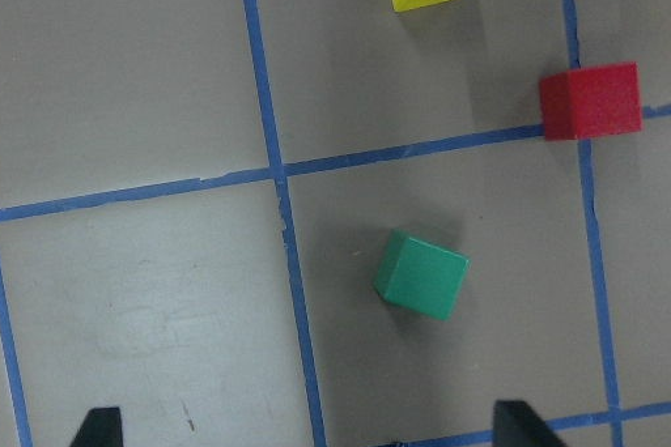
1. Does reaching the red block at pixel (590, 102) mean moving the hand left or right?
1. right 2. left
1.
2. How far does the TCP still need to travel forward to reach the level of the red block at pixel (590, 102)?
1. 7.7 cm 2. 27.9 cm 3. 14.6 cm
2.
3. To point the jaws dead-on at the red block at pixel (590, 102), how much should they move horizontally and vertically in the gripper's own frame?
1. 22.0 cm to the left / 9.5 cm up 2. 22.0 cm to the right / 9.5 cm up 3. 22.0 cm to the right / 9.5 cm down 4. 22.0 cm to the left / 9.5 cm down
2.
